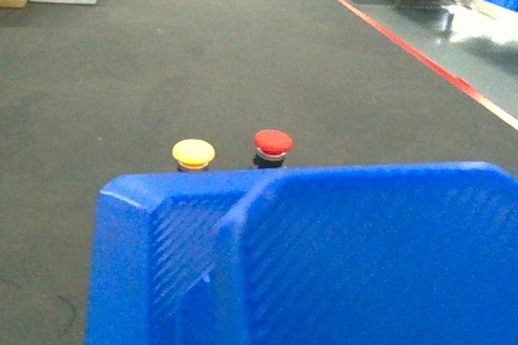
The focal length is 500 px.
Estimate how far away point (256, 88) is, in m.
0.80
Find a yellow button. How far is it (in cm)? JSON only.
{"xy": [194, 153], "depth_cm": 46.8}
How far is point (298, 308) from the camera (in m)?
0.07
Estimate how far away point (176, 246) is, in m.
0.10
